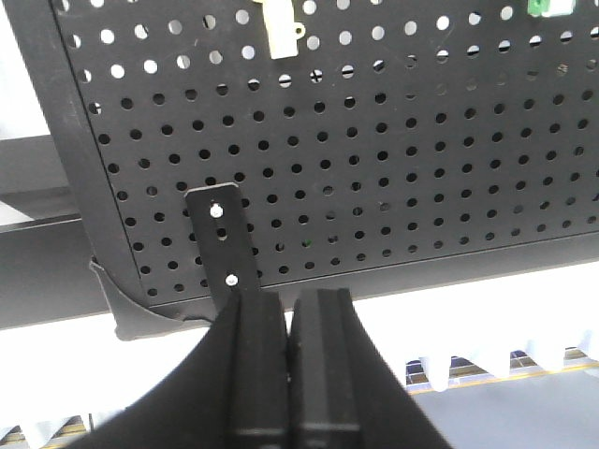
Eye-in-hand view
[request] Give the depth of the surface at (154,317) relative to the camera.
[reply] ~28.4 centimetres
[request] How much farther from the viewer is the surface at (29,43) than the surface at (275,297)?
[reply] ~10.7 centimetres
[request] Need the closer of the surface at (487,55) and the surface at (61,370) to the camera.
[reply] the surface at (487,55)
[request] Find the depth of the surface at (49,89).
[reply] ~22.3 centimetres
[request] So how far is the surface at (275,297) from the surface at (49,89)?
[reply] ~17.9 centimetres
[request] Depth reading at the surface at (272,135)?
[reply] ~24.3 centimetres
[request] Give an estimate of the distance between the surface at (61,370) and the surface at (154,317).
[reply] ~6.4 centimetres
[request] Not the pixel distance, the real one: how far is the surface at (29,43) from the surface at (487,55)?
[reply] ~22.2 centimetres
